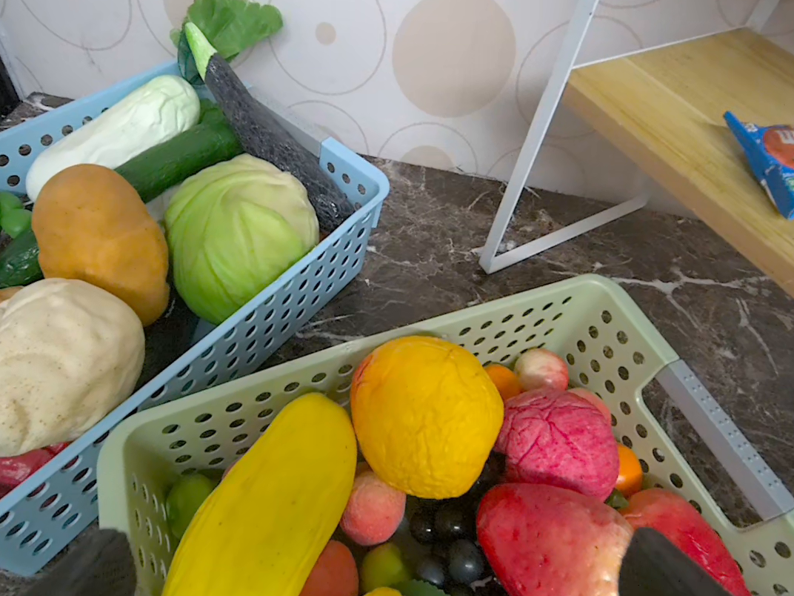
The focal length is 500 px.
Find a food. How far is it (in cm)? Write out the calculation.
Pixel: (425, 401)
Edge pixels: (352, 384), (492, 446)
Size in the image = √((492 - 352)² + (446 - 384)²) = 153 px
Physical size ≈ 6.9 cm
Depth = focal length · physical size / size in the image = 500 · 6.9 / 153 = 22.5 cm
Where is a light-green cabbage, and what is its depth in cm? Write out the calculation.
Pixel: (242, 225)
Edge pixels: (172, 275), (296, 178)
Size in the image = √((296 - 172)² + (275 - 178)²) = 157 px
Physical size ≈ 8.9 cm
Depth = focal length · physical size / size in the image = 500 · 8.9 / 157 = 28.3 cm
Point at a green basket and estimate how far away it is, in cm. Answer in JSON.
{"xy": [578, 318], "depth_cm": 32.5}
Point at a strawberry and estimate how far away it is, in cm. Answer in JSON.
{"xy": [657, 509], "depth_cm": 26.0}
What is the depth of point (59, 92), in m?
0.501
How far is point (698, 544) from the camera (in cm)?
24.8
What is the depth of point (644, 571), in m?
0.086
